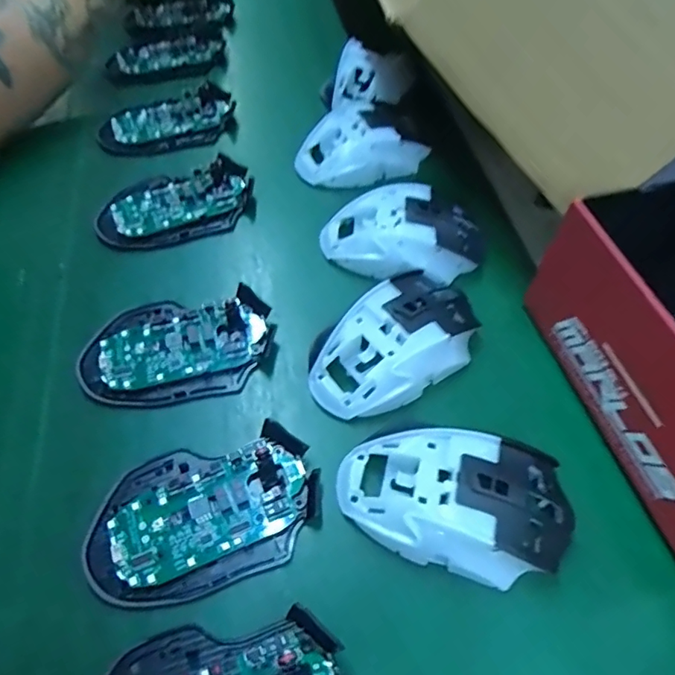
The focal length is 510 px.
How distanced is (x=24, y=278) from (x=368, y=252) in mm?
243

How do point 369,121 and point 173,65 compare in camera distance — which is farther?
point 173,65

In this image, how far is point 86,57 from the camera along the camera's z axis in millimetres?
460

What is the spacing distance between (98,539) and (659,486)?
0.922 feet

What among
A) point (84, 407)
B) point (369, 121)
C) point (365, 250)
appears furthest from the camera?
point (369, 121)

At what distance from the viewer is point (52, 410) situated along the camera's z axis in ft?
1.000

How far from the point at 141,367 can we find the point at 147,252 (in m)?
0.102

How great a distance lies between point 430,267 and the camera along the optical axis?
0.345 metres

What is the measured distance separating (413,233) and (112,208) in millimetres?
223

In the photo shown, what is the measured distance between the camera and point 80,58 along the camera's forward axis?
0.451m

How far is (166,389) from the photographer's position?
0.999 ft

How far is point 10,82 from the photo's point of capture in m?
0.415

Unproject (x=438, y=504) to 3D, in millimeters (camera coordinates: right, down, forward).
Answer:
(48, 79, 243)

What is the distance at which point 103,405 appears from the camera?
0.992 ft

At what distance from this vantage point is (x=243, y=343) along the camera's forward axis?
0.315 meters

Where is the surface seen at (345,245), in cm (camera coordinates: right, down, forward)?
(0.5, -6.4, 35.7)

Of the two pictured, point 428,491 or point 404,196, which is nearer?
point 428,491

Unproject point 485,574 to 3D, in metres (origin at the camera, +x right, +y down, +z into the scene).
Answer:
(0.071, 0.114, 0.247)

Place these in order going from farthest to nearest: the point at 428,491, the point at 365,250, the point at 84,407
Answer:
the point at 365,250 → the point at 84,407 → the point at 428,491

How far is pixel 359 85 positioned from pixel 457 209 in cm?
18.1

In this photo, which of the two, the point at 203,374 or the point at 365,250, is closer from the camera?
the point at 203,374

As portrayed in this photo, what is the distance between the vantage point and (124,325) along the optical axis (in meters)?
0.328

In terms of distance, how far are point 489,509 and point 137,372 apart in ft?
0.689
